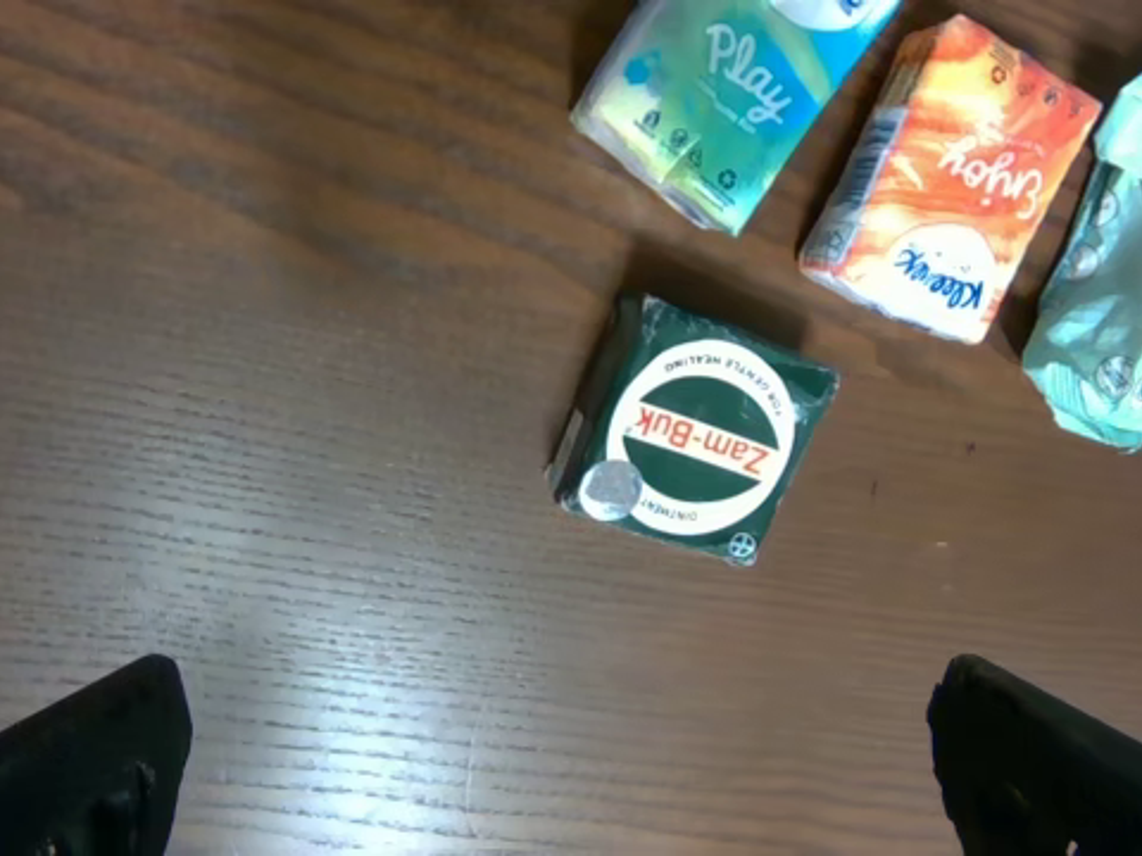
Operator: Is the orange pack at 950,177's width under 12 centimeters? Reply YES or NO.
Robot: YES
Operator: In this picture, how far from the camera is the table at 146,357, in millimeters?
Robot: 197 millimeters or so.
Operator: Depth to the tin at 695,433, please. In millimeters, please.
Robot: It's roughly 207 millimeters from the lens.
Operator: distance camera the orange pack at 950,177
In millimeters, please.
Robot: It's roughly 204 millimeters from the lens.
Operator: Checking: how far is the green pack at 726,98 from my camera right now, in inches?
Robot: It's about 7.2 inches away.
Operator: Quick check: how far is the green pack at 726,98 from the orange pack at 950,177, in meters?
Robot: About 0.068 meters, straight-line.
